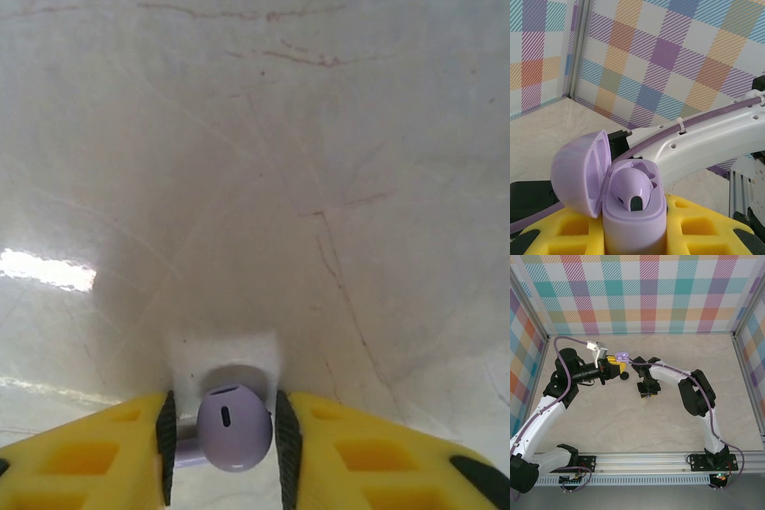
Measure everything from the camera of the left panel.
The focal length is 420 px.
the depth at point (189, 191) (cm)?
Answer: 7.0 cm.
i need the depth for the small pale lilac earbud @ (232, 427)
Measure in cm.
Answer: 8.4 cm.
Estimate depth: point (427, 310). Measure in cm.
Answer: 8.2 cm.
Between the small pale lilac earbud @ (232, 427) and point (358, 199), what's the distance (cm)?
Answer: 5.1 cm.
